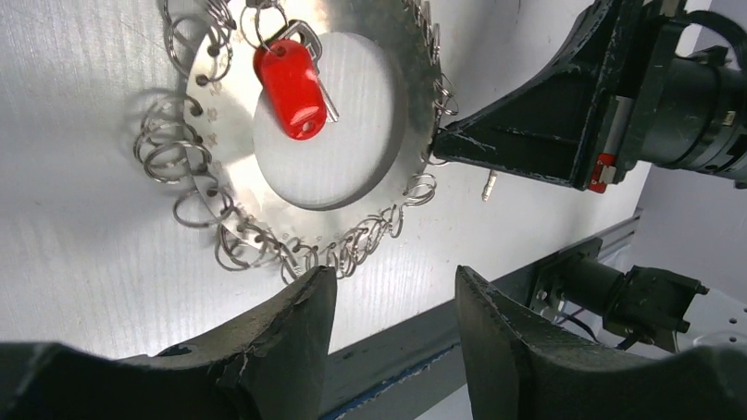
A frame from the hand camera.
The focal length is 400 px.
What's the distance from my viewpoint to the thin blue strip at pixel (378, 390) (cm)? 31.6 centimetres
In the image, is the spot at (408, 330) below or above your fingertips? below
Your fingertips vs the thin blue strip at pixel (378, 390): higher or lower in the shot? higher
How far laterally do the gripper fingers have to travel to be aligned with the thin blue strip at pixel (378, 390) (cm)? left by 1.4 centimetres
